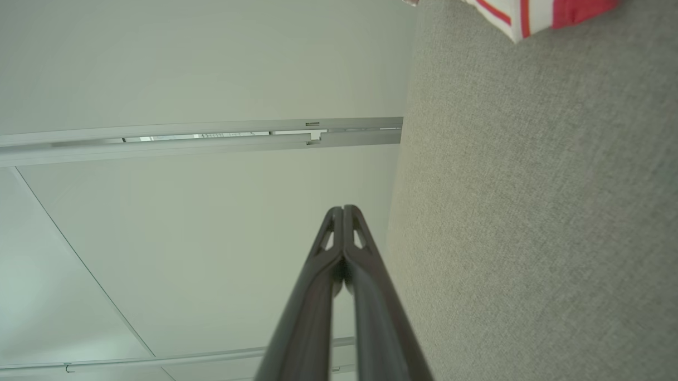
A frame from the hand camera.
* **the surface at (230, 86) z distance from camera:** 0.593 m.
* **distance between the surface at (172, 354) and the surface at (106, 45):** 1.094 m.
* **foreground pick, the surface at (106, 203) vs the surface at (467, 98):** The surface at (467, 98).
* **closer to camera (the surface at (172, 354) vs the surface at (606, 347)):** The surface at (606, 347).
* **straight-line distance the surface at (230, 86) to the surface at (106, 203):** 0.466 m.
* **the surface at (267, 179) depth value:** 0.711 m.
